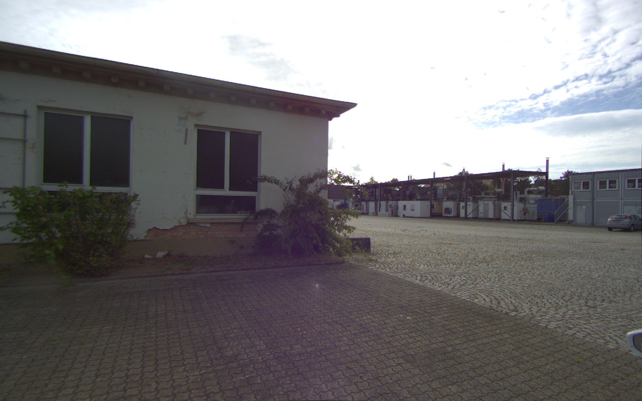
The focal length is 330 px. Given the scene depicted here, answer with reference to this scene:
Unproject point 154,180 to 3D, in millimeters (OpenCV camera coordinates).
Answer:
(-3900, -504, 7626)

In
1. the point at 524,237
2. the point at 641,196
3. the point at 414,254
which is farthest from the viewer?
the point at 641,196

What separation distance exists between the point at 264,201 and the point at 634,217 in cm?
3614

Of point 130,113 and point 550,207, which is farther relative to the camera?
point 550,207

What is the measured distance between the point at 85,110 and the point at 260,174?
3.98 meters

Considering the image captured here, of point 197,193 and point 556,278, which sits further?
point 197,193

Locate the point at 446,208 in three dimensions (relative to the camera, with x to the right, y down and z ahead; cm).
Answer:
(2209, 92, 5913)

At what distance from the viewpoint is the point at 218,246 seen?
8.27 m

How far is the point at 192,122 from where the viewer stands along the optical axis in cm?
808

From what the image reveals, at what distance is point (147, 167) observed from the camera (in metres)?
7.53

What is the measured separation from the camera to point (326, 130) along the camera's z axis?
9672 millimetres

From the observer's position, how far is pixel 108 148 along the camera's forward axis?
41.0 ft

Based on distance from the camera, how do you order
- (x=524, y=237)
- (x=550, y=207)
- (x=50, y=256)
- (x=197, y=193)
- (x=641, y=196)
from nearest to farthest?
(x=50, y=256) → (x=197, y=193) → (x=524, y=237) → (x=641, y=196) → (x=550, y=207)

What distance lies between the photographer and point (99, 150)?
12405 mm

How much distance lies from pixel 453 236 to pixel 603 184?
31070mm

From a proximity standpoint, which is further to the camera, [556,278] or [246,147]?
[246,147]

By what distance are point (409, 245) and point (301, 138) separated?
557cm

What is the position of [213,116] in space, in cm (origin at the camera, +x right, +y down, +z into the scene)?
(-273, -207, 819)

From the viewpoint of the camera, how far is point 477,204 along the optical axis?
53.2m

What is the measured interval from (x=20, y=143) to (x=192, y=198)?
3349 millimetres

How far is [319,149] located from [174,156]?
3.85m

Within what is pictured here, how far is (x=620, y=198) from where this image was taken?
34.7 metres

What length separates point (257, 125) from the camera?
28.5 feet
